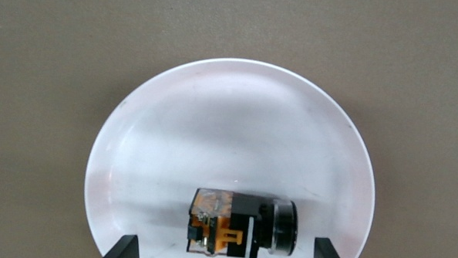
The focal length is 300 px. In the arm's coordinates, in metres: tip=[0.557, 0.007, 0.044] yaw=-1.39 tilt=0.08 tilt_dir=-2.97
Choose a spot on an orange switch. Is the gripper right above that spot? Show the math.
Orange switch: pixel (239, 228)
Where the gripper would land: (230, 232)
Offset right in the image ≈ 0.006 m
Offset up in the image ≈ 0.003 m
Image right, in the arm's axes = (cos(yaw), sin(yaw)) = (cos(-1.39), sin(-1.39)) = (0.180, -0.984)
Image up, in the arm's axes = (-sin(yaw), cos(yaw)) = (0.984, 0.180)
Move = offset right × image right + offset up × image up = 0.006 × (0.180, -0.984) + 0.003 × (0.984, 0.180) = (0.004, -0.005) m
Target = tip + move = (0.557, 0.007) + (0.004, -0.005) = (0.561, 0.002) m
Length of the move = √(0.004² + (-0.005)²) = 0.006 m
Lined up (within 0.02 m)? 0.006 < 0.02, so yes
